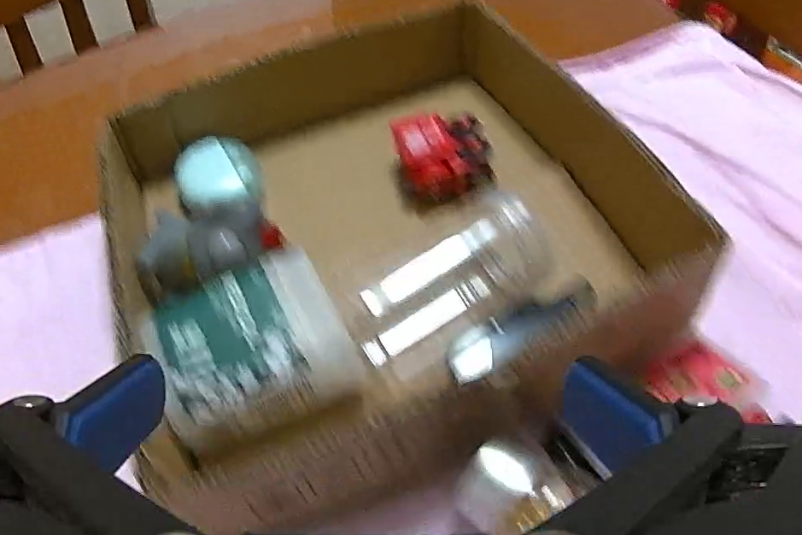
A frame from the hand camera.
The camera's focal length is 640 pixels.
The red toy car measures 50 mm across.
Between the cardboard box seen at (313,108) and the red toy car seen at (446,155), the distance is 110 mm.
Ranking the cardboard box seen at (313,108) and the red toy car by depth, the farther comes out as the cardboard box.
